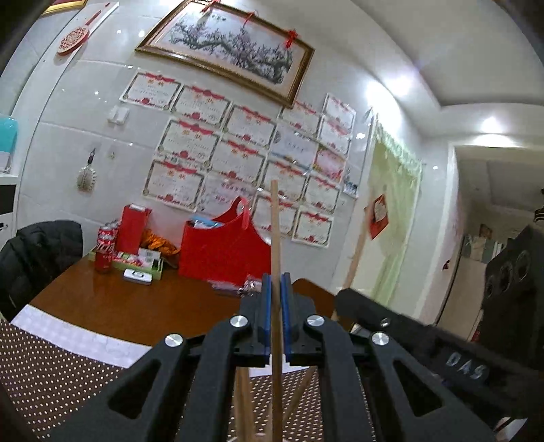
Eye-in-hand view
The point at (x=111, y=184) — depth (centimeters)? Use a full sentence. The distance from the camera to the point at (x=111, y=184) is 72.1 cm.
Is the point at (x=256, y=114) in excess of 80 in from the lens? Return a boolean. false
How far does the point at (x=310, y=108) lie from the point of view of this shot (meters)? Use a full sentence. Seen from the camera, the point at (x=310, y=108) lies at a depth of 1.115 m.
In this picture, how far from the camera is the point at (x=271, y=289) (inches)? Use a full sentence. The depth of the point at (x=271, y=289) is 4.2 in.
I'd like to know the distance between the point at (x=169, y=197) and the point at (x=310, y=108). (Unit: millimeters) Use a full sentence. From the point at (x=169, y=197) to the point at (x=310, y=108) it is 950 mm.
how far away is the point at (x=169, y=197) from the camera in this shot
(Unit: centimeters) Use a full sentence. The distance from the camera to the point at (x=169, y=197) is 86.3 cm.
